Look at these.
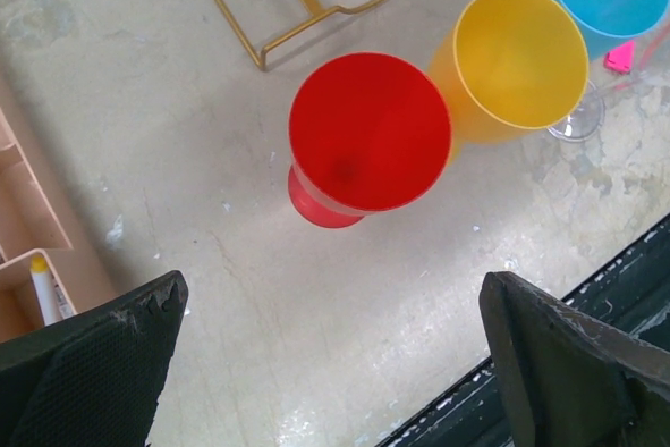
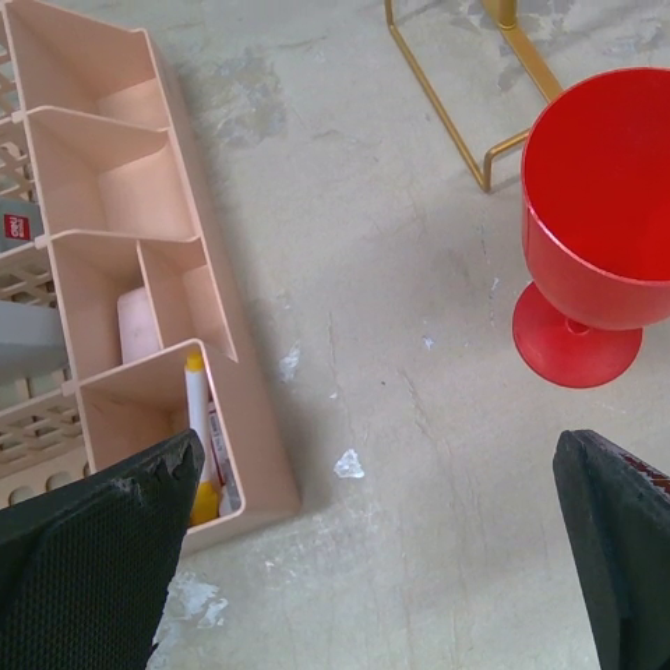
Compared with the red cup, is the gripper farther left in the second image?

yep

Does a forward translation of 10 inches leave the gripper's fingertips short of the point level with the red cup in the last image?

nope

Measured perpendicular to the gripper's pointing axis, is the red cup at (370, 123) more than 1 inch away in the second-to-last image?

yep

